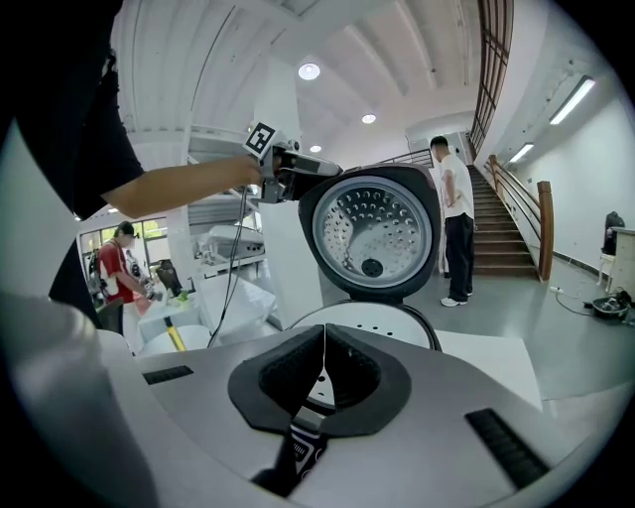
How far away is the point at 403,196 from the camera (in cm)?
21.7

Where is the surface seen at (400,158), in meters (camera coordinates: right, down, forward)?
(3.148, -3.956, 5.272)

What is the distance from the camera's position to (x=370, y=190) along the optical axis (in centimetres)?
23.8

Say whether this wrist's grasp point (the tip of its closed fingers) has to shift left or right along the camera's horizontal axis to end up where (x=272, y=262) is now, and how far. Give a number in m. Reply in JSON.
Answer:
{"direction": "left", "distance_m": 0.319}

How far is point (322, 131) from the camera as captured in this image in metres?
5.594

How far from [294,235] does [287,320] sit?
57.6 centimetres

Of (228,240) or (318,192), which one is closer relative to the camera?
(318,192)

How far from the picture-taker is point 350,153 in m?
6.132

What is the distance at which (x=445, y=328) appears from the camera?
3.220ft

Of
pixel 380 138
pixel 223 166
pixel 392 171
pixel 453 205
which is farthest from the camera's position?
pixel 380 138

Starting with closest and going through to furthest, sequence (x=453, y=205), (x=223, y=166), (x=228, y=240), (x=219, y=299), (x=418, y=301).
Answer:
(x=223, y=166), (x=228, y=240), (x=453, y=205), (x=219, y=299), (x=418, y=301)

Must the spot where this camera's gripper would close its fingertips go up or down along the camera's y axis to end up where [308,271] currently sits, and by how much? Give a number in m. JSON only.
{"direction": "down", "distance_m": 0.068}

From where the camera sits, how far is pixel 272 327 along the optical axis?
1556mm

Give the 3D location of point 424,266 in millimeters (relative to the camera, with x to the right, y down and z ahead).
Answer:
(193, 27, 260)

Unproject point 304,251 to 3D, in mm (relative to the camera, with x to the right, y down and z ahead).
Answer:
(-131, -7, 932)

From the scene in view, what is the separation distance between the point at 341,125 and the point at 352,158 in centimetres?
172.2

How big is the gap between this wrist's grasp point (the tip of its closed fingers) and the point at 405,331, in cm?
21.3

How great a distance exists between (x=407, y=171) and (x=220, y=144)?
122.9 cm

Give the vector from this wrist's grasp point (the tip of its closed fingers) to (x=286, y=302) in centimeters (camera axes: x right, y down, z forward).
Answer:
(-23.5, 25.7, 78.8)

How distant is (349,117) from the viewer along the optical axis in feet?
17.035

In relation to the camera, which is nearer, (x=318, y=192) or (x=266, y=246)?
(x=318, y=192)

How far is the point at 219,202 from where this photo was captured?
33.87 inches

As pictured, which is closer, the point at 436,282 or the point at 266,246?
the point at 266,246

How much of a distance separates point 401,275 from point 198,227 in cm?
197.7

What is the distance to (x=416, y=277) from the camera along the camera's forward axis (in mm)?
272

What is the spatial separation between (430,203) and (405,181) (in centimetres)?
5.6

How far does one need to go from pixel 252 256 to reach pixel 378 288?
903 mm
